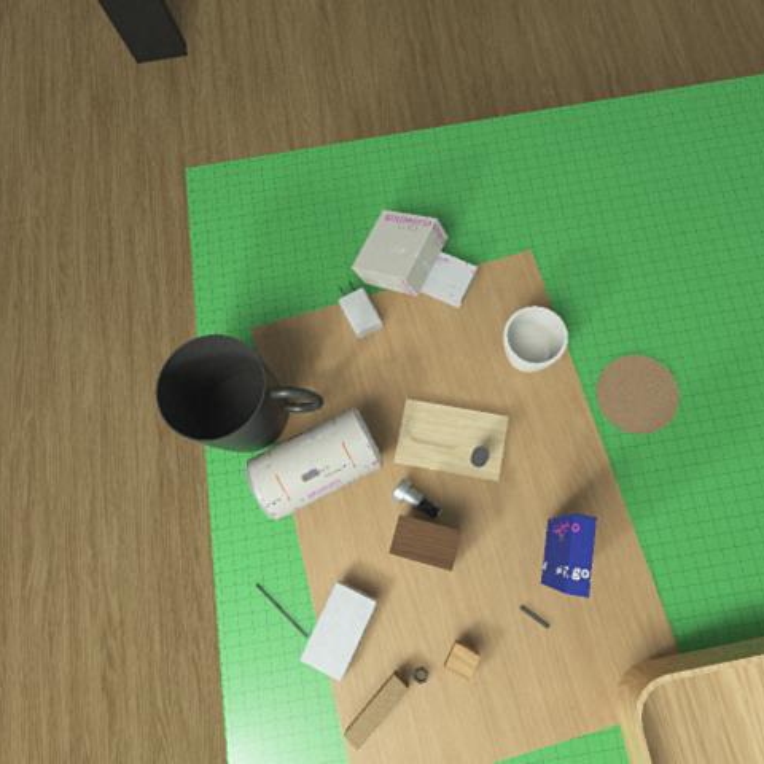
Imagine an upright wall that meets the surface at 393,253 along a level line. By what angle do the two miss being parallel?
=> 67 degrees.
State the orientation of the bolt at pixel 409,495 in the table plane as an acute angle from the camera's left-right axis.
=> 34 degrees.
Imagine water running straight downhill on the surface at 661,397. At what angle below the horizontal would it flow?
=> 0 degrees.
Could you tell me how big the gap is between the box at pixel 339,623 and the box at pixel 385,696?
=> 3.2 cm.
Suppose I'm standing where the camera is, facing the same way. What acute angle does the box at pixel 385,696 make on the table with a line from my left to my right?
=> 47 degrees.
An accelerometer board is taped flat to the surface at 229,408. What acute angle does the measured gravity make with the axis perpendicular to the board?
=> 0 degrees.
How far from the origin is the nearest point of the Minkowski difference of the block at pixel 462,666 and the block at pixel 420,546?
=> 6.4 cm.
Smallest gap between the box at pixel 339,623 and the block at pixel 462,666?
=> 8.1 cm.
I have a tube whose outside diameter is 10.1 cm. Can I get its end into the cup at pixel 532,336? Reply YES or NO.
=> NO.
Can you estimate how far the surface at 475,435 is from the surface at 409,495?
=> 9.2 cm.
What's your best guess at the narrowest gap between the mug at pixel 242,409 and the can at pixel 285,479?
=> 0.9 cm.
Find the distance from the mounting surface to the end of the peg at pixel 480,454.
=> 3.3 cm.
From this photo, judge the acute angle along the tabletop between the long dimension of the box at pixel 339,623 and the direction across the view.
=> 64 degrees.
